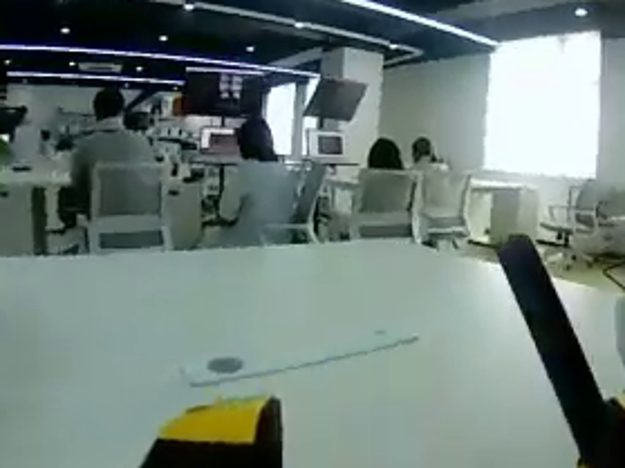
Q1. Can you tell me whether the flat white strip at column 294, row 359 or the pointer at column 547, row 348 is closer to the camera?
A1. pointer

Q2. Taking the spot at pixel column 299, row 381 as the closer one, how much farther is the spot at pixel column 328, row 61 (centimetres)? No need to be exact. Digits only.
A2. 554

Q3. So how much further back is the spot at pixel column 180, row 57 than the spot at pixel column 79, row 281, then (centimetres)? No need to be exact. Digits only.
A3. 535

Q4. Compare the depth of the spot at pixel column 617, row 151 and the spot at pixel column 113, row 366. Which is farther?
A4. spot at pixel column 617, row 151

